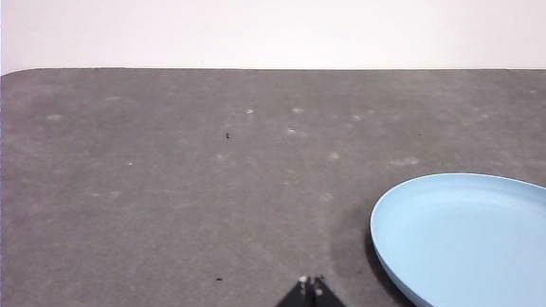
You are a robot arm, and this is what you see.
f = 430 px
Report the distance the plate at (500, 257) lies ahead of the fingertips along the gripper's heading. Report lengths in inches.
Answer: 7.2
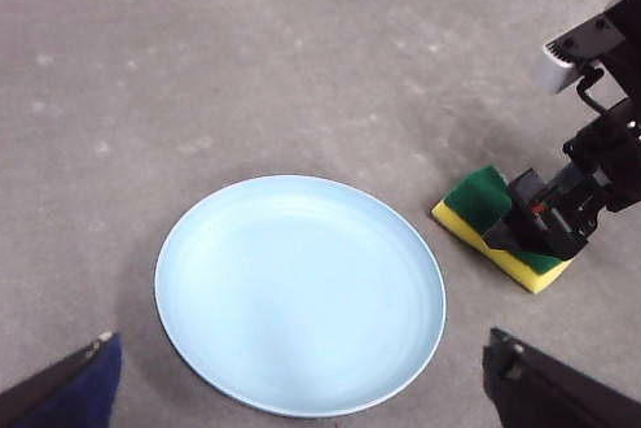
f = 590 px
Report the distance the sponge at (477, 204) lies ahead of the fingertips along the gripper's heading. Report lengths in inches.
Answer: 12.7
